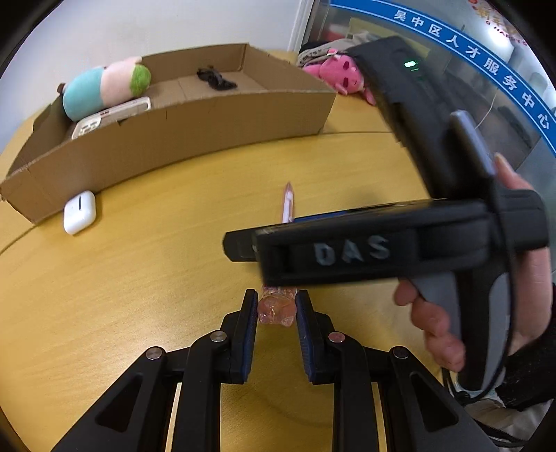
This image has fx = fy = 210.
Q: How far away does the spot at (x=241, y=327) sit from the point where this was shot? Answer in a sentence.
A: Looking through the camera, the spot at (x=241, y=327) is about 8.3 cm away.
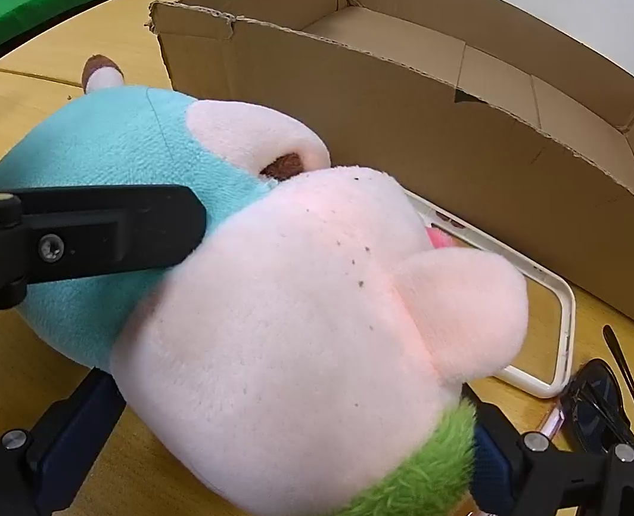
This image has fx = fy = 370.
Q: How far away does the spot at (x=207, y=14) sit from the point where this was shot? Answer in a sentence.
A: Looking through the camera, the spot at (x=207, y=14) is about 14.7 cm away.
